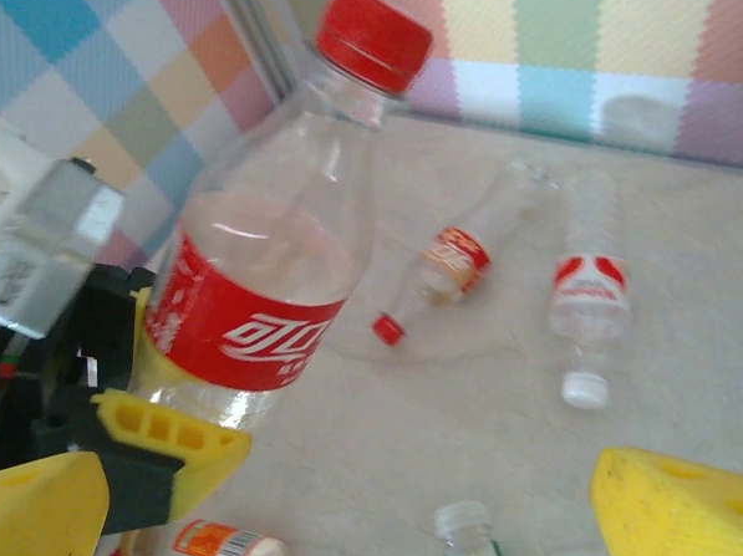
How far is the bottle at pixel (x=265, y=259) displaced sideways from the gripper fingers (cm)? Just the number. Positive means right. -2.4
Before grasping, in my camera's picture, do I need to go up or down to point straight at the red cap at pixel (x=367, y=37)? up
What lateral offset separates the red cap at pixel (x=367, y=37) from the gripper's fingertips (cm)? Just the number. Positive means right. 0.5
Tell me whether the jaws would still fall short of the bottle at pixel (x=265, y=259) once pushed 9 cm along their axis. no
